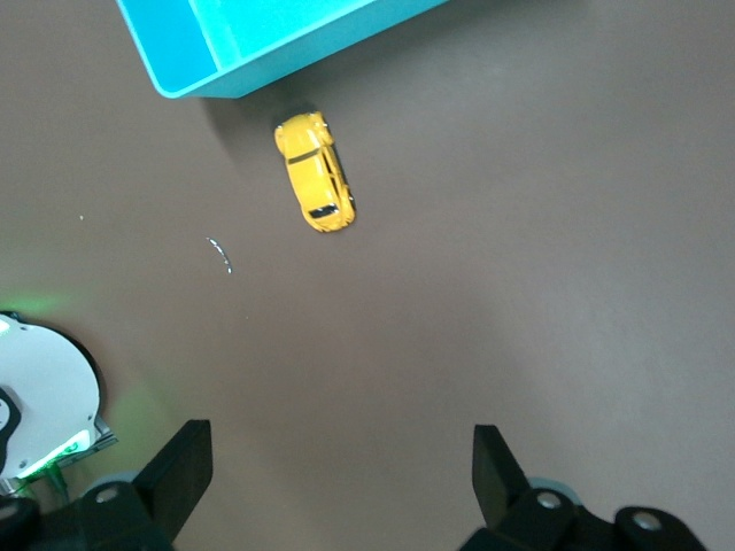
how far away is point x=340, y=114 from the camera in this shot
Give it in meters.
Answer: approx. 0.401m
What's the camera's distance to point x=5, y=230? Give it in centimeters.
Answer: approx. 48.3cm
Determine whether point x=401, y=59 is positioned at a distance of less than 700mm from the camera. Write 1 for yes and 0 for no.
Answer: 1
